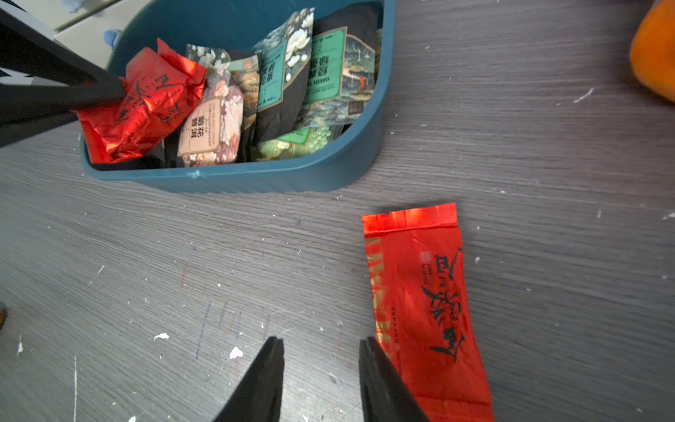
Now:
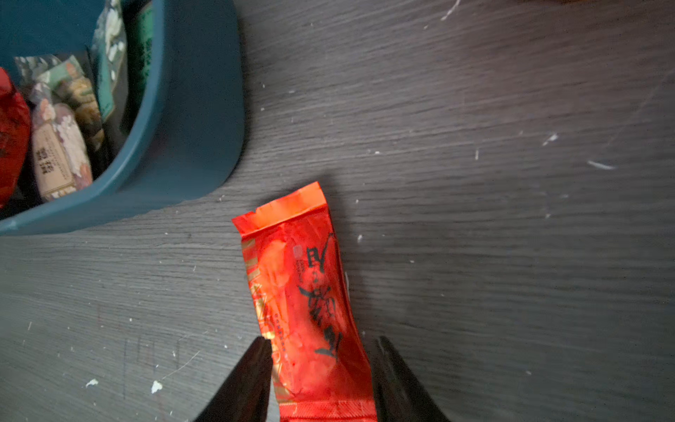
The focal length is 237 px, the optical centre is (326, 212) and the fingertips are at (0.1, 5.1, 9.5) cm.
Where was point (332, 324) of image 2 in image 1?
[455, 326]
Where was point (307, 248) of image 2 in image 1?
[437, 256]
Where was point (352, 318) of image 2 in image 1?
[470, 326]
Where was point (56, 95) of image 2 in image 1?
[233, 80]
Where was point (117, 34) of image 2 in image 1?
[303, 48]
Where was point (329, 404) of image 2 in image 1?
[439, 400]
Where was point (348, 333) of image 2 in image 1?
[467, 339]
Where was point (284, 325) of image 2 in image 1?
[401, 318]
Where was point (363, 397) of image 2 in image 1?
[476, 402]
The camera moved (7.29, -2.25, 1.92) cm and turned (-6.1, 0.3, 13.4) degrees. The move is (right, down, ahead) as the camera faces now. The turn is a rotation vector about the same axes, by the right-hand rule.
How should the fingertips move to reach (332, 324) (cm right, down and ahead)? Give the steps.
In image 1: (455, 326)
Lens distortion: small
Corrected for the turn = (455, 326) rotated by (6.1, -0.3, -13.4) degrees = (468, 265)
Shift in x = 468 - 332 = 136 px
Pixels from centre = 468 - 326 = 142 px
Depth = (focal length * move right - pixels from centre * move ahead) / shift = (237 * 7.29 - 142 * 1.92) / 136 = (1727.73 - 272.64) / 136 = 1455.09 / 136 = 10.7 cm
Right of the camera ~ 0.3 cm
Down from the camera ~ 4.7 cm
Offset = (right, down, depth) - fingertips = (0.3, 4.7, 10.7) - (0.1, 5.1, 9.5) = (0.2, -0.4, 1.2) cm
Would the fingertips close on that exact spot? maybe
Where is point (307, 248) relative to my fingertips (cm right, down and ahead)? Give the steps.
In image 1: (437, 256)
Lens distortion: small
Corrected for the turn = (437, 256) rotated by (6.1, -0.3, -13.4) degrees = (439, 204)
Shift in x = 439 - 307 = 132 px
Pixels from centre = 439 - 326 = 113 px
Depth = (focal length * move right - pixels from centre * move ahead) / shift = (237 * 7.29 - 113 * 1.92) / 132 = (1727.73 - 216.96) / 132 = 1510.77 / 132 = 11.4 cm
Right of the camera = (x - centre x) * depth / focal length = (307 - 326) * 11.4 / 237 = -0.9 cm
Down from the camera = (y - centre y) * depth / focal length = (248 - 212) * 11.4 / 237 = 1.7 cm
Offset = (right, down, depth) - fingertips = (-0.9, 1.7, 11.4) - (0.1, 5.1, 9.5) = (-1.0, -3.4, 1.9) cm
Would the fingertips close on that exact spot? no
